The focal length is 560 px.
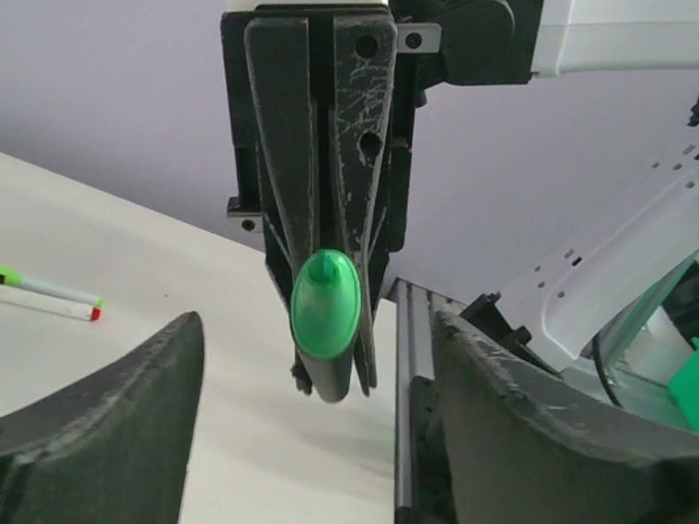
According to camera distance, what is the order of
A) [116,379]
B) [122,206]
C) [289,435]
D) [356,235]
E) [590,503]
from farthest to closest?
1. [122,206]
2. [289,435]
3. [356,235]
4. [116,379]
5. [590,503]

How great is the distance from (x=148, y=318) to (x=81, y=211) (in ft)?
0.646

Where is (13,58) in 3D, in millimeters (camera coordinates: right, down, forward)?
(-419, -254, 677)

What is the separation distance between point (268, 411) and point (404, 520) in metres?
0.138

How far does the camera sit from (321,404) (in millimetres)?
510

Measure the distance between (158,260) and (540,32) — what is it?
457 millimetres

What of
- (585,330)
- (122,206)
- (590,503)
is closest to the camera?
(590,503)

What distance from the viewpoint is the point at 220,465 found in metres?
0.410

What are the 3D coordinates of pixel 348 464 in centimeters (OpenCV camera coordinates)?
(-0.1, 16.5, 46.0)

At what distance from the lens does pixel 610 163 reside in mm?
697

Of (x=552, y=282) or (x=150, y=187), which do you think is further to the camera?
(x=150, y=187)

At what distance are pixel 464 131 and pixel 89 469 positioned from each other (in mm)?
667

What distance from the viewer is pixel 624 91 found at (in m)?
0.661

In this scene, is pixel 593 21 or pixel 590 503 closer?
pixel 590 503

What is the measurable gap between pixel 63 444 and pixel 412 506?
1.375ft

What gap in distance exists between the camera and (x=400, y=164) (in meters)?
0.228

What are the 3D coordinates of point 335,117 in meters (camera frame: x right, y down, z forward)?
(-0.005, -0.049, 0.190)

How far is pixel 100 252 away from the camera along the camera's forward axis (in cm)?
57.7

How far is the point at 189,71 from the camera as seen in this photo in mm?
675

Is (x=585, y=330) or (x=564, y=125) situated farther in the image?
(x=564, y=125)

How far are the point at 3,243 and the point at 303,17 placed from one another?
47.4 centimetres

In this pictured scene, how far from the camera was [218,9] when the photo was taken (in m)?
0.645

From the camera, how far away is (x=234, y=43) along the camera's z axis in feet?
0.636
